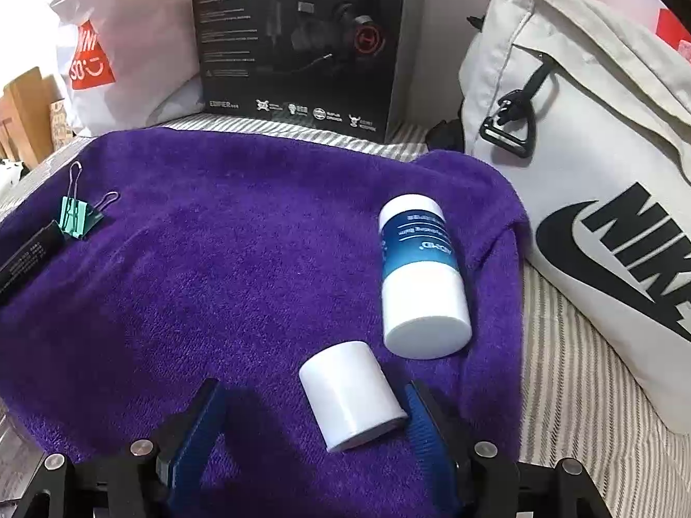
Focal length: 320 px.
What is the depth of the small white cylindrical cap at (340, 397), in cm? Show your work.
True size ≈ 2.6 cm
Edges: (313, 411), (384, 377)
Apparent size = √((384 - 313)² + (411 - 377)²) = 79 px
Depth = focal length × true size / apparent size = 320 × 2.6 / 79 = 10.5 cm
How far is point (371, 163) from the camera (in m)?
0.174
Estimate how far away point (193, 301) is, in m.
0.150
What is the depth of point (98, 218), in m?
0.187
